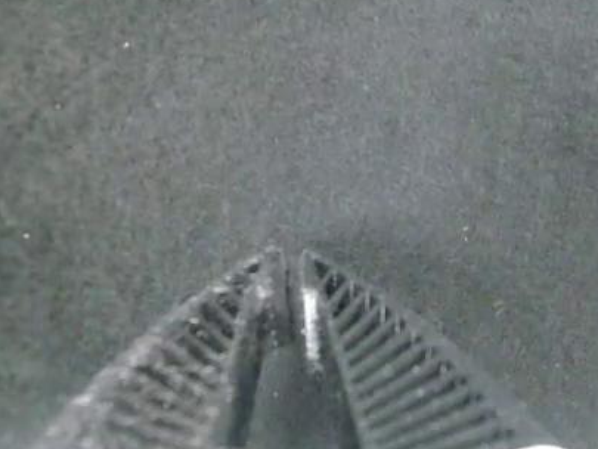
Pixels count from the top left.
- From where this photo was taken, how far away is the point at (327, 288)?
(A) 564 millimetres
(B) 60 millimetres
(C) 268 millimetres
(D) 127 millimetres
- D
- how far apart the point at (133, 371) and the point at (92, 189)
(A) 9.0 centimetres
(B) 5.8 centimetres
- B
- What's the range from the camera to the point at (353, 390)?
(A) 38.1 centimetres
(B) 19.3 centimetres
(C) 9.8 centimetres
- C
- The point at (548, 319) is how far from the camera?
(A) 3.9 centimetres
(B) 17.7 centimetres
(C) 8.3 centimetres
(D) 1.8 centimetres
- B
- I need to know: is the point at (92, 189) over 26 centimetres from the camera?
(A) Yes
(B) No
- B
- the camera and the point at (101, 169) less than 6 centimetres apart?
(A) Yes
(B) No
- B
